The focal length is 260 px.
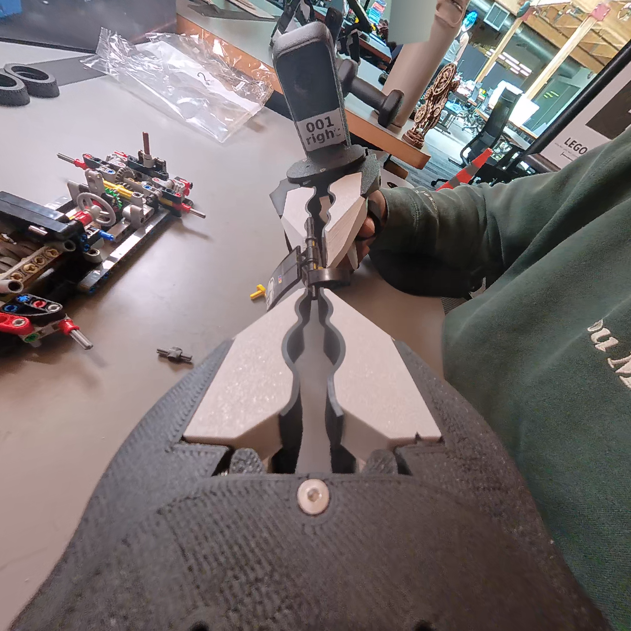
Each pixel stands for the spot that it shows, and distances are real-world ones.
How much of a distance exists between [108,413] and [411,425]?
17.8cm

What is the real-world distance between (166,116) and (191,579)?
0.523 metres

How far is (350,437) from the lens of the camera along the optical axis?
0.233 ft

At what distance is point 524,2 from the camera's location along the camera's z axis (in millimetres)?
4109

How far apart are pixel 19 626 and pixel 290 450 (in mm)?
157

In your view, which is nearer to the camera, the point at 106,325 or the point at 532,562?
the point at 532,562

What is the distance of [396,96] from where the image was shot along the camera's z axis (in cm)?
54.9

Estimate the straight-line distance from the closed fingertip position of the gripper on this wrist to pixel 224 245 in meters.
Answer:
0.172

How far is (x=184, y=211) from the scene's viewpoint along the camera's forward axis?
0.878ft

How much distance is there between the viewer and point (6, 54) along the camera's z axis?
0.328 meters

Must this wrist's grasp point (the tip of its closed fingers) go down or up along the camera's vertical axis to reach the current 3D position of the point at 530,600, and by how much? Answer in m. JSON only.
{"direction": "down", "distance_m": 0.056}

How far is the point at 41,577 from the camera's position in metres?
0.117

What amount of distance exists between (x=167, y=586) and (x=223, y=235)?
290 mm

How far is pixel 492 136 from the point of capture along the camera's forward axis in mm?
2685

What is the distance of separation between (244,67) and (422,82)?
39.1cm

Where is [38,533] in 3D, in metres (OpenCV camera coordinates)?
(-0.129, 0.102, 0.123)

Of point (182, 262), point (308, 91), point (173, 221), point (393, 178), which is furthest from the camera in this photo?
point (393, 178)

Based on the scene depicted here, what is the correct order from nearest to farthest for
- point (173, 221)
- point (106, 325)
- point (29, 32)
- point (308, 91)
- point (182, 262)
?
point (106, 325) → point (308, 91) → point (182, 262) → point (173, 221) → point (29, 32)

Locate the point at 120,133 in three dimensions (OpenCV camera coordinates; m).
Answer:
(-0.238, -0.223, 0.323)

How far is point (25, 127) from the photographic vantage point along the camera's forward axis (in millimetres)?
270

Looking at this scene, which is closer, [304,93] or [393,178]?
[304,93]

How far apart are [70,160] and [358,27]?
122.3 centimetres

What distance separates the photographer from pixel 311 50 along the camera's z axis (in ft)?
0.616

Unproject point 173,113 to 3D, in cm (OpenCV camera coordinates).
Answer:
(-21.1, -30.1, 39.5)

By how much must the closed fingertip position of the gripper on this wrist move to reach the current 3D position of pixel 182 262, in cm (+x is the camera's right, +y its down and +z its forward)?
(-12.4, -3.5, 9.5)

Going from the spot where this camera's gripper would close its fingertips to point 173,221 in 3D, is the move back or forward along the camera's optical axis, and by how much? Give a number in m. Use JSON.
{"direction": "forward", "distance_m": 0.120}

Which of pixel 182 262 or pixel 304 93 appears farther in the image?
pixel 182 262
